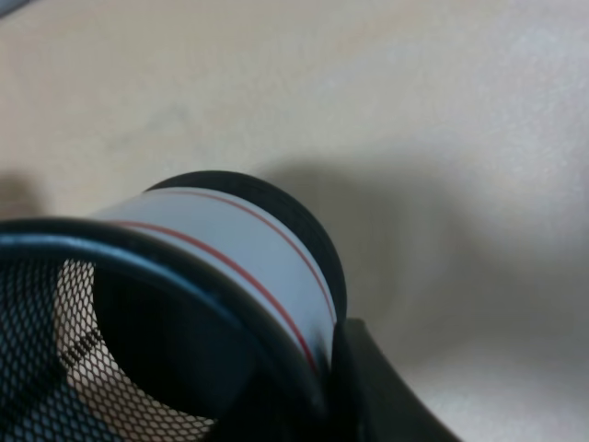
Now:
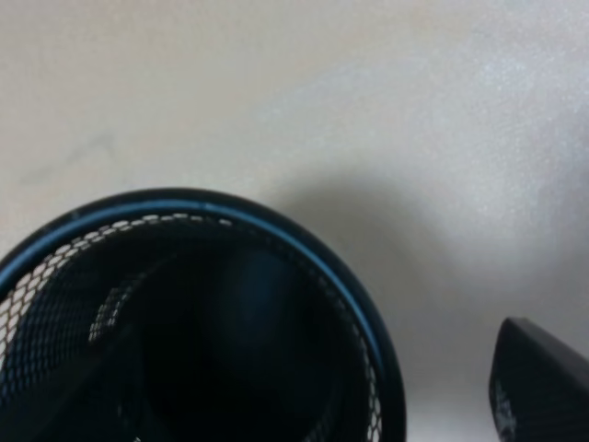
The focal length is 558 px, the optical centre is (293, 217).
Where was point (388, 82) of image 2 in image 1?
[425, 65]
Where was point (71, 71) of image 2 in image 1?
[143, 60]
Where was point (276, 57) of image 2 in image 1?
[323, 44]
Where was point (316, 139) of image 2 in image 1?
[358, 118]
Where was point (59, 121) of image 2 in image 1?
[134, 104]
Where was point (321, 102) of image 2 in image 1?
[364, 84]
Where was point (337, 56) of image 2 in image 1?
[378, 42]
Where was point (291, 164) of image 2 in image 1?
[336, 140]
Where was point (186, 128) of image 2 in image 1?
[243, 109]
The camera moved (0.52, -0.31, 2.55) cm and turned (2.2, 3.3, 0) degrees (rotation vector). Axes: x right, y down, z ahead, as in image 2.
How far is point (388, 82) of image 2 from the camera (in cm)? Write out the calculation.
Match in image 1: (425, 65)
Lens distortion: small
Without the rotation = (425, 65) rotated by (-2.2, -3.3, 0) degrees = (390, 89)
Shift in y = 89 - 82 = 7 px, too small to triangulate
Estimated depth ~ 20.1 cm
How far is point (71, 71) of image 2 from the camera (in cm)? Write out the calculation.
Match in image 1: (143, 60)
Lens distortion: small
Without the rotation = (143, 60) rotated by (-2.2, -3.3, 0) degrees = (110, 80)
Shift in x = 110 - 71 = 39 px
Pixels from centre = 110 - 293 = -183 px
Depth = (focal length * move right - pixels from centre * move ahead) / shift = (558 * 0.52 - (-183) * 2.55) / 39 = (290.16 - (-466.65)) / 39 = 756.81 / 39 = 19.4 cm
